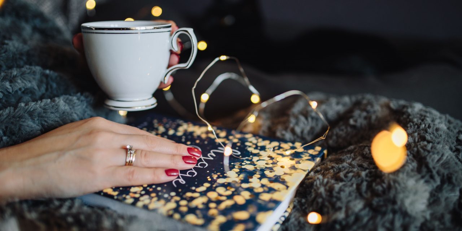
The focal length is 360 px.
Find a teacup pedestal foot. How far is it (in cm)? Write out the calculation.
Position in the image: (131, 104)
Edge pixels: (104, 105), (156, 104)
Span in pixels = √((156 − 104)² + (105 − 104)²) = 52 px
Real span ≈ 5.2 cm
Distance from the camera = focal length × real span ÷ span in pixels = 360 × 5.2 ÷ 52 = 36.0 cm
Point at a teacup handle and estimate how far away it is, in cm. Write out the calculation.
Position in the image: (176, 49)
Edge pixels: (166, 83), (190, 28)
Span in pixels = √((190 − 166)² + (83 − 28)²) = 60 px
Real span ≈ 6.0 cm
Distance from the camera = focal length × real span ÷ span in pixels = 360 × 6.0 ÷ 60 = 36.0 cm
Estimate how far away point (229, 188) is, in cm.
28.2
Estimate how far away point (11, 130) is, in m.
0.30
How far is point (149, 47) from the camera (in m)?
0.33
